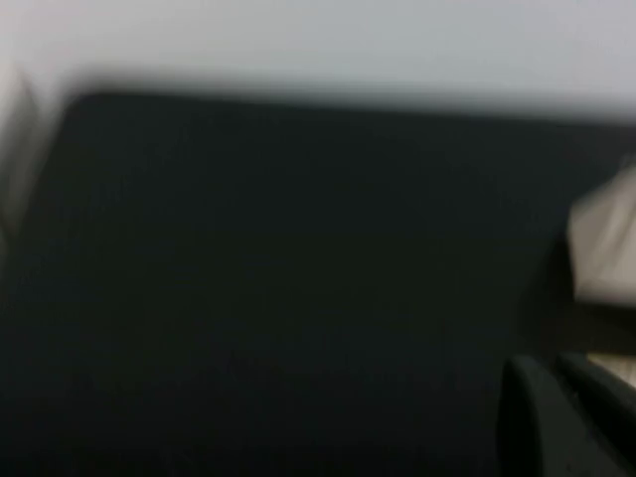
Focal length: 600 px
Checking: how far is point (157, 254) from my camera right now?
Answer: 41.6 cm.
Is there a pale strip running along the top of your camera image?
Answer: Yes, a pale strip runs along the top of the image.
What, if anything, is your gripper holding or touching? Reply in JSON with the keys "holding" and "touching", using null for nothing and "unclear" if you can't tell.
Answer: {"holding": "unclear", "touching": "unclear"}
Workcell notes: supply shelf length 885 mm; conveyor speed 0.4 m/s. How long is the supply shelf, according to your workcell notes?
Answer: 885 mm
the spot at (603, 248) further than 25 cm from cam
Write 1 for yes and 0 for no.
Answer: 1
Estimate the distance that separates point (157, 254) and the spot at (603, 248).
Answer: 29.8 cm.
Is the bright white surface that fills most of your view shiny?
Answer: The surface filling most of the view is black, not white.
